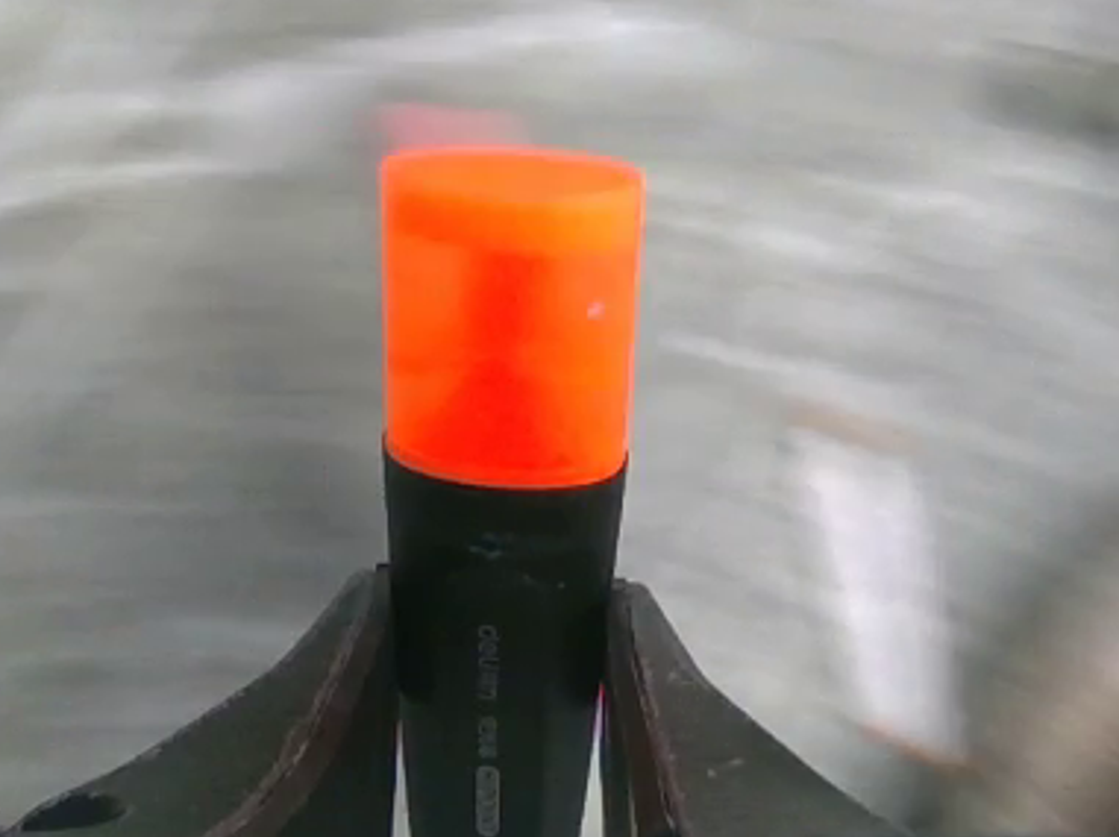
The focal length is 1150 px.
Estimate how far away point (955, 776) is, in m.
0.365
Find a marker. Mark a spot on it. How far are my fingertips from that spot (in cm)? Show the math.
Where the fingertips would meet: at (514, 605), depth ≈ 14.9 cm
Marker: at (509, 242), depth ≈ 10.7 cm
Ahead = object depth - fingertip depth = 10.7 - 14.9 = -4.2 cm
Right of the fingertips ≈ 0.1 cm
Down from the fingertips ≈ -3.9 cm
Distance = sqrt(ahead^2 + right^2 + down^2) = sqrt((-4.2)^2 + 0.1^2 + (-3.9)^2) = 5.7 cm
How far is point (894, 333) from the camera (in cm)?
30.7
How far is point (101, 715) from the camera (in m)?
0.209
